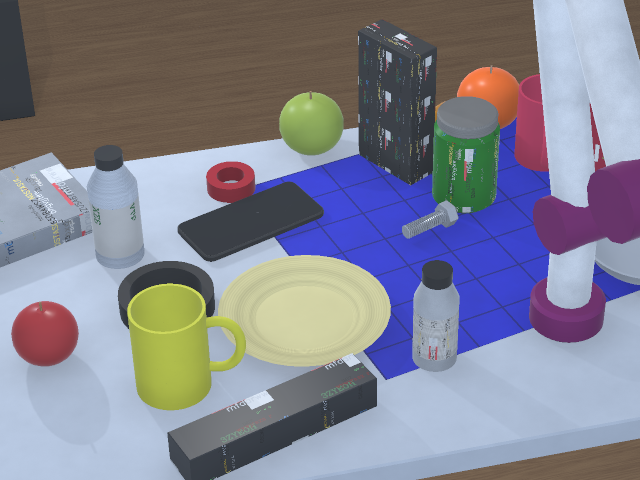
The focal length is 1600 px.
Between the point at <580, 121> and the phone at <250, 221>, the one lying at greater depth is the phone at <250, 221>.
As the crow flies, the point at <58, 226> to the phone at <250, 221> is 0.2 m.
Of the two, the point at <142, 333> and the point at <58, 226>, the one nearest the camera is the point at <142, 333>.
